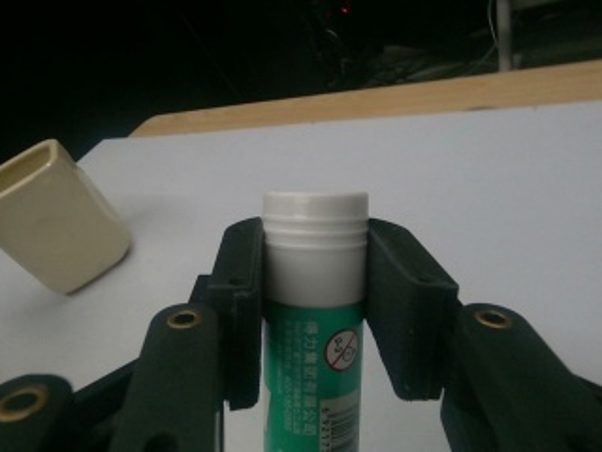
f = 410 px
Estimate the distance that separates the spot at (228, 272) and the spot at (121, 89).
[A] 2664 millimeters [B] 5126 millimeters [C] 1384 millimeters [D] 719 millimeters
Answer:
[C]
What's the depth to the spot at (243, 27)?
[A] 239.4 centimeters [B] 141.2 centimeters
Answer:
[B]
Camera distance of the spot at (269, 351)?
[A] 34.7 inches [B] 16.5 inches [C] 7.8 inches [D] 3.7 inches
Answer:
[D]
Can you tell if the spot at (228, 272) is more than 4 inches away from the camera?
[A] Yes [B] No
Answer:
[B]
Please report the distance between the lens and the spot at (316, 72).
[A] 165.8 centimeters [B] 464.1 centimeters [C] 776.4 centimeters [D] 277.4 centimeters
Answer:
[A]
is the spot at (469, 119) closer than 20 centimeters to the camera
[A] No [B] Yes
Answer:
[A]
